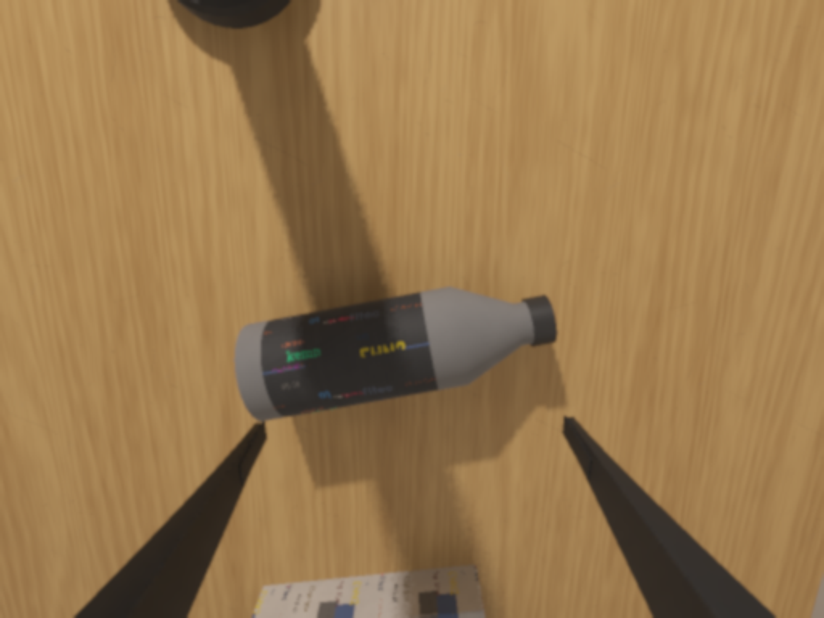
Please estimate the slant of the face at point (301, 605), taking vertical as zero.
0°

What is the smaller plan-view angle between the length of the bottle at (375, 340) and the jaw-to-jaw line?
10°

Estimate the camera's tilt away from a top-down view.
13°

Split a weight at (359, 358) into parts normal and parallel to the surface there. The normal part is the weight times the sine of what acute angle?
77°

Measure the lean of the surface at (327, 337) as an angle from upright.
49°

